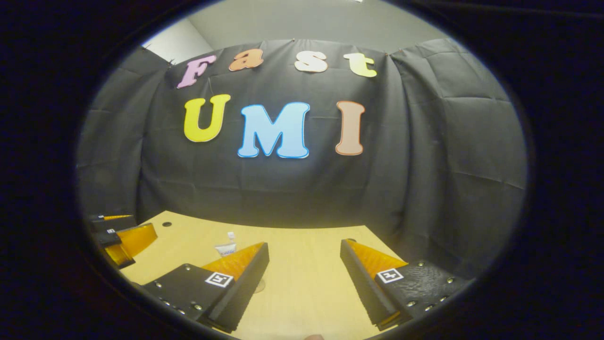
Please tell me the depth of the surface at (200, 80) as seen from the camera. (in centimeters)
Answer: 64.5 centimeters
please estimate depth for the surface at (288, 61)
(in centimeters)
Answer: 66.9 centimeters
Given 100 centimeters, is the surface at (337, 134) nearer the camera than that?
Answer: yes
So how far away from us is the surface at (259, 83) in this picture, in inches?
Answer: 26.9 inches
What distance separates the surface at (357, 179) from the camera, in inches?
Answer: 28.9 inches
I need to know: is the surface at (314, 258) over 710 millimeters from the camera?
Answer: no
